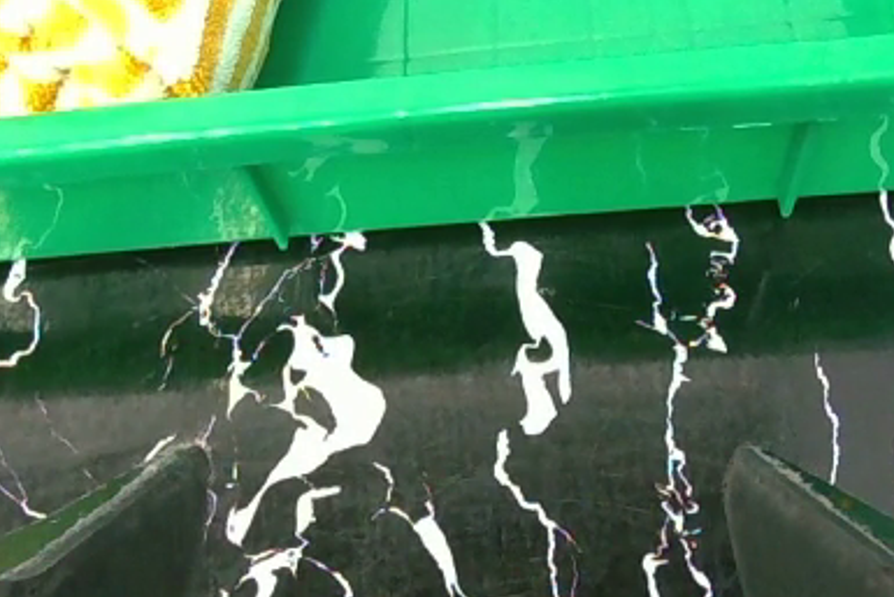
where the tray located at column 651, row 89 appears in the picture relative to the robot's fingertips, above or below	above
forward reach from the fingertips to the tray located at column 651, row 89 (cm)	7.0
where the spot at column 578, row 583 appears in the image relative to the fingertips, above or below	below
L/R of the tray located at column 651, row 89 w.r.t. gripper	right
